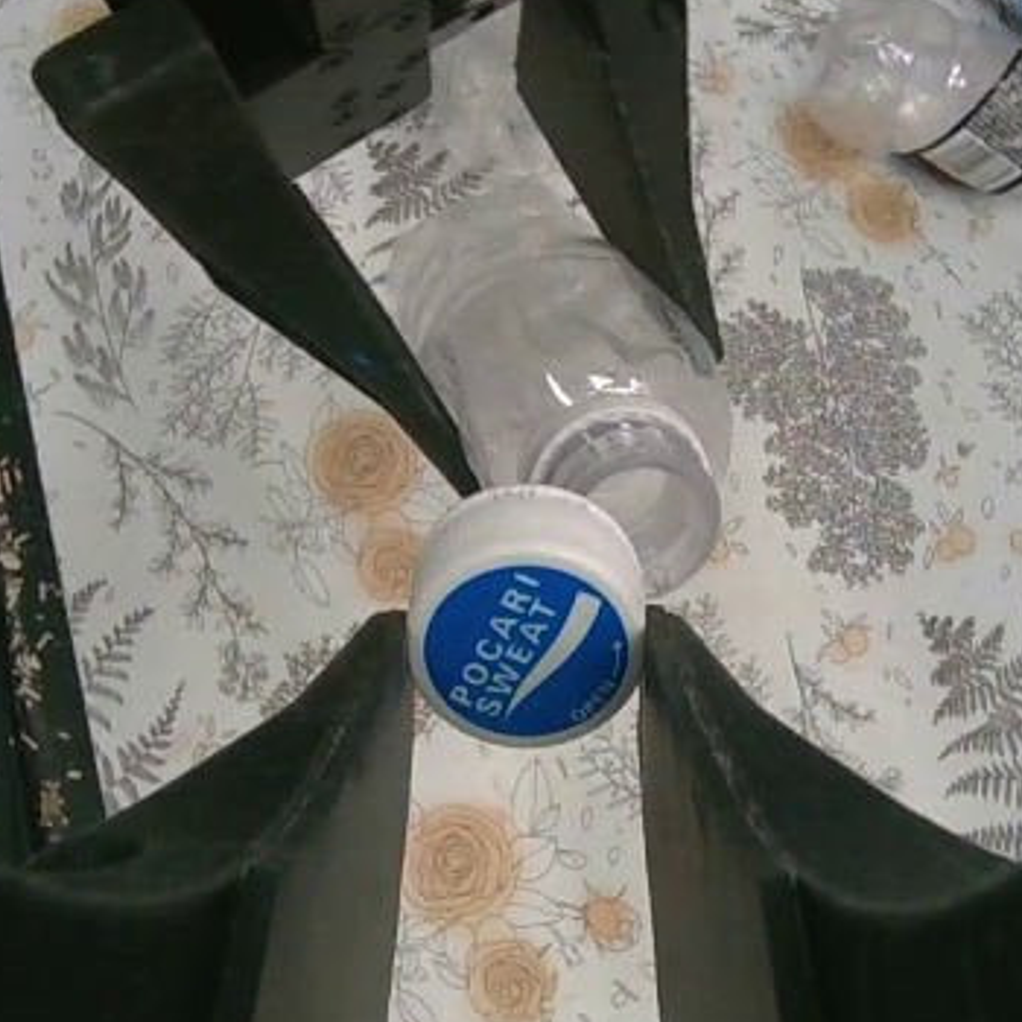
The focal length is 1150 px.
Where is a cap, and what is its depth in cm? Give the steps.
Pixel: (529, 576)
Opposite edges: (527, 486), (527, 746)
Size in pixels = 746 - 486 = 260 px
Physical size ≈ 3.2 cm
Depth = focal length * physical size / size in pixels = 1150 * 3.2 / 260 = 14.2 cm
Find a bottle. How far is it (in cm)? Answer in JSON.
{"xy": [1017, 118], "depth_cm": 43.7}
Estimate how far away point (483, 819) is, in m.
0.393
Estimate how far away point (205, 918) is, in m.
0.046
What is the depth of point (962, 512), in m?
0.441
